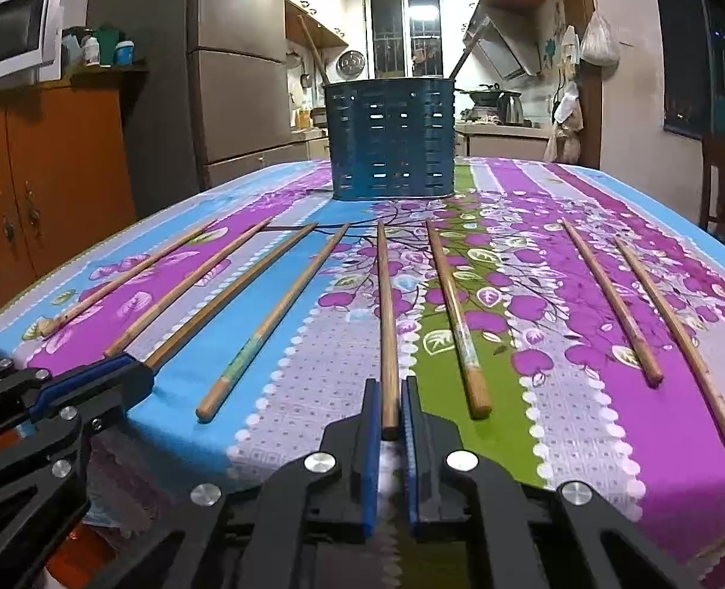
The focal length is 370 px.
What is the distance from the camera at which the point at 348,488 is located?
0.075 metres

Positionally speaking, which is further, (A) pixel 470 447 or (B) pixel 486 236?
(B) pixel 486 236

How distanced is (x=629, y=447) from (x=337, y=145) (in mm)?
408

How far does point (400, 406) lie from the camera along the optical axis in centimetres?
12.9

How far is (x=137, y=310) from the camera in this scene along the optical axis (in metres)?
0.221

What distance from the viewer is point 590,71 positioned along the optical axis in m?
1.135

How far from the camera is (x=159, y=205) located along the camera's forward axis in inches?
40.71

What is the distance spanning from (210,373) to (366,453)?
0.100m

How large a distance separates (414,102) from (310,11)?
2385 mm

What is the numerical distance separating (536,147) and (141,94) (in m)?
1.699

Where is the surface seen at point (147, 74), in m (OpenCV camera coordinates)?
(-0.682, -0.680, 0.847)

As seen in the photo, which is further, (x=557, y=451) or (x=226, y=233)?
(x=226, y=233)

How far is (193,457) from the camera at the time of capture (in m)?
0.116

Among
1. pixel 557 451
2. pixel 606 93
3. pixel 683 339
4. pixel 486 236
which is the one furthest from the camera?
pixel 606 93

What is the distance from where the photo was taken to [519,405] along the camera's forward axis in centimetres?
12.4

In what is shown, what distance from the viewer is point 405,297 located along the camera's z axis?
20.5cm

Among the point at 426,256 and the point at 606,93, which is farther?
the point at 606,93

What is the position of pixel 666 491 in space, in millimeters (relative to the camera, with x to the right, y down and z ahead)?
(97, 64, 75)

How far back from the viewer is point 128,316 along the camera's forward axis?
0.215 metres

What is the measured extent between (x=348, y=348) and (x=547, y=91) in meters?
2.365

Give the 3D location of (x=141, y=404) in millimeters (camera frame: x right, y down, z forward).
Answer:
(-100, 48, 138)

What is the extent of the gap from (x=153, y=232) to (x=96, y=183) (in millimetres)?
642

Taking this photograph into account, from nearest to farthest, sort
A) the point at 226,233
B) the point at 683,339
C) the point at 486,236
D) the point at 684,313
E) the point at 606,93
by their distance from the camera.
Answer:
the point at 683,339, the point at 684,313, the point at 486,236, the point at 226,233, the point at 606,93
